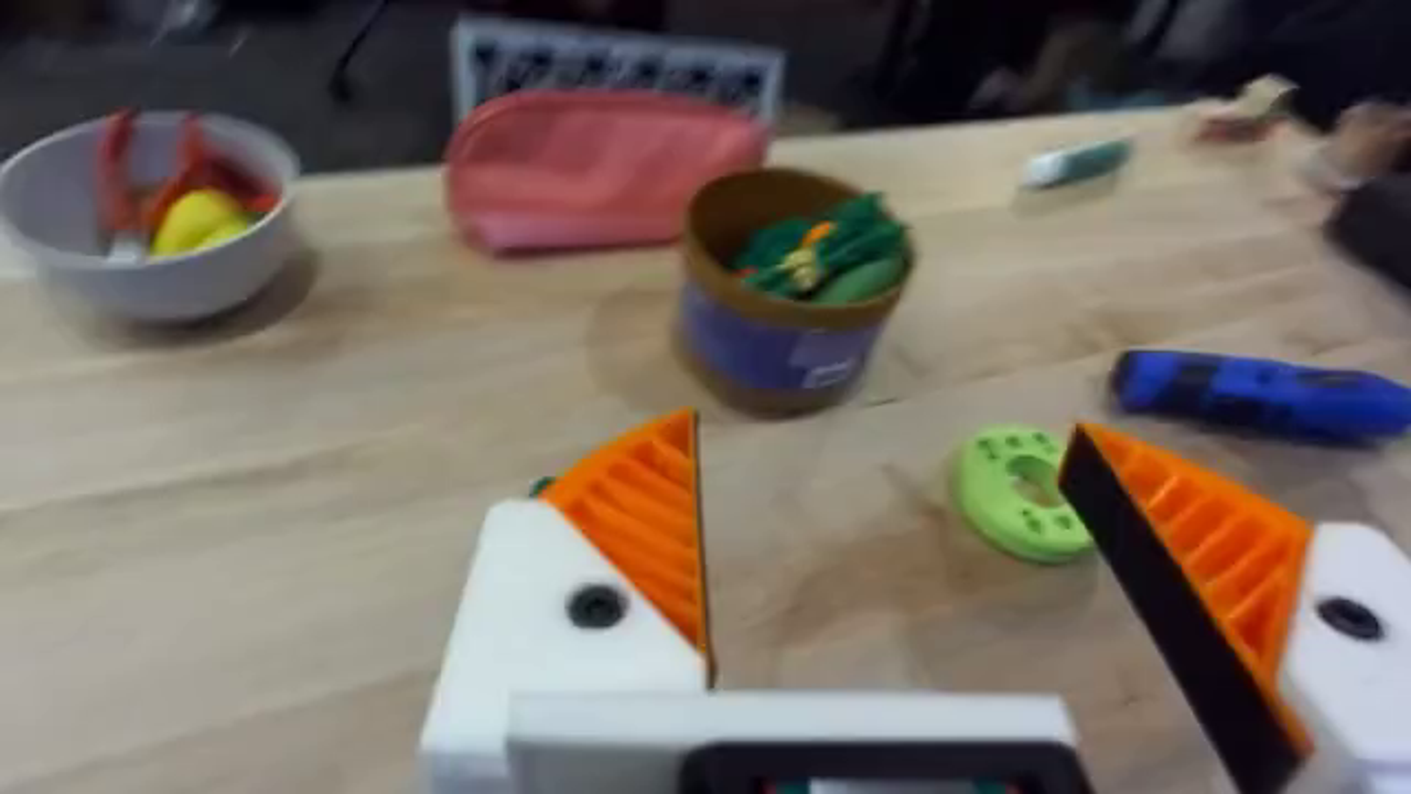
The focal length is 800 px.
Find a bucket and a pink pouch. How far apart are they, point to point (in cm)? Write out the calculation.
Bucket: pixel (777, 351), depth ≈ 44.5 cm
Pink pouch: pixel (580, 166), depth ≈ 56.1 cm
Difference across the image ≈ 18.6 cm
Depth difference = 56.1 - 44.5 = 11.6 cm
Straight-line distance = sqrt(difference across the image^2 + depth difference^2) = sqrt(18.6^2 + 11.6^2) = 21.9 cm
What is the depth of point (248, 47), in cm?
254.8
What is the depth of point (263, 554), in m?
0.391
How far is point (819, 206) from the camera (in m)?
0.518
